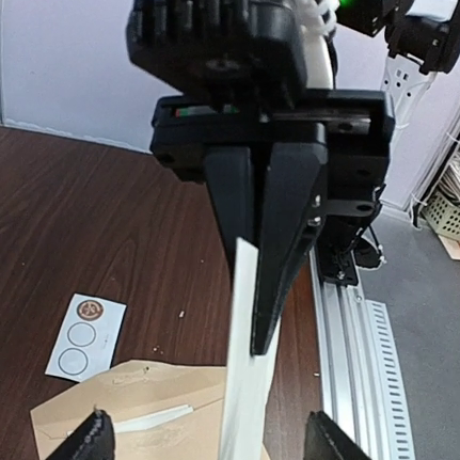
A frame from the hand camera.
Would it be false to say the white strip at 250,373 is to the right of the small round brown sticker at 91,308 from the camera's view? no
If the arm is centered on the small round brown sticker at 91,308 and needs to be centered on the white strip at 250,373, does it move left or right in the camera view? right
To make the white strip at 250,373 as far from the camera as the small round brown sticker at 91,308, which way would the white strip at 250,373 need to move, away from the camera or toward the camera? away from the camera
